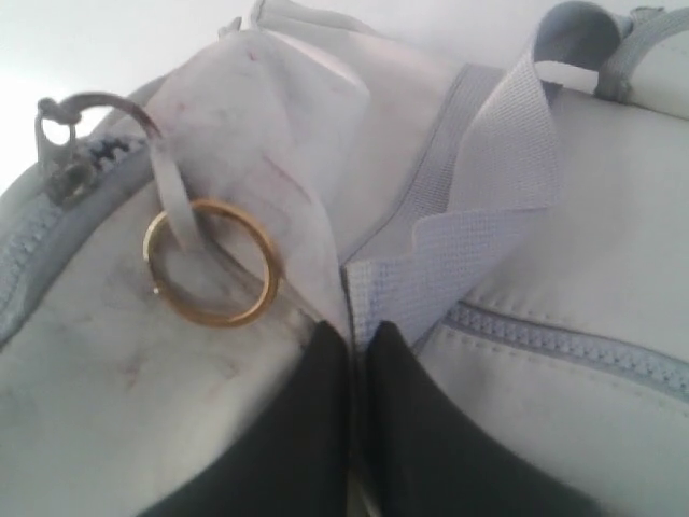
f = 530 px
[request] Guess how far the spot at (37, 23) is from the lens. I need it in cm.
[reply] 44.1
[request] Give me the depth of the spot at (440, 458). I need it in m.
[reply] 0.068
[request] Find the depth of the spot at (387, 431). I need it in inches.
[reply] 3.0
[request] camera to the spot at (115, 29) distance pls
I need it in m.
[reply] 0.388
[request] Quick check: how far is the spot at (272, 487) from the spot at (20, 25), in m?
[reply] 0.514
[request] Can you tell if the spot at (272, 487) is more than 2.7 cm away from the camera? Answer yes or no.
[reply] yes
